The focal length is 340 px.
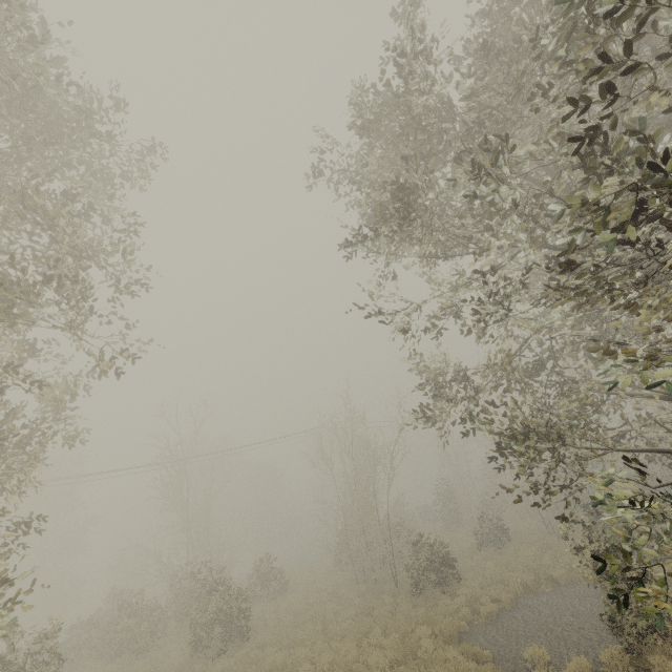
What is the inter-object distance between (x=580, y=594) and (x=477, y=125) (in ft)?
54.3

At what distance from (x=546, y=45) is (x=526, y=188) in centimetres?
164

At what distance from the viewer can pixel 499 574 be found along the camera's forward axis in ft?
51.5

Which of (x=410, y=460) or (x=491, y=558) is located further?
(x=410, y=460)

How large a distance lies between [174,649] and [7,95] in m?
24.1

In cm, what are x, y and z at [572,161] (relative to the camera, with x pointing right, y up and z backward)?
(307, 227, -436)

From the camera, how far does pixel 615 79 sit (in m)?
3.76

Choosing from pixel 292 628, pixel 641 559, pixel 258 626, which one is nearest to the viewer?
pixel 641 559

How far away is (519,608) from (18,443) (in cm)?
1763

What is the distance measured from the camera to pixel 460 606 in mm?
13633

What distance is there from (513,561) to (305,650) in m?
11.0

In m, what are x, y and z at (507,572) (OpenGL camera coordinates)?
(7.74, -10.68, -15.16)

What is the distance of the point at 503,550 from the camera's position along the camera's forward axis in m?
19.7

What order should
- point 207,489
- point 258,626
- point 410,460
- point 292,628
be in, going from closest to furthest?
point 292,628 < point 258,626 < point 207,489 < point 410,460

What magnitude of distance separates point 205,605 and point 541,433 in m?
19.5

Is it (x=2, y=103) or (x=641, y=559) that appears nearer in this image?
(x=641, y=559)

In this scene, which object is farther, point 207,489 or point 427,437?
point 427,437

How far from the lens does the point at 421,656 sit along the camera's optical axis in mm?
10469

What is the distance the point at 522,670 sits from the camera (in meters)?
9.23

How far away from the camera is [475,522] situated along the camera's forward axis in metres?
30.4

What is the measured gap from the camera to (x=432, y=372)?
8781 mm

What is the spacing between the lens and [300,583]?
2520 cm
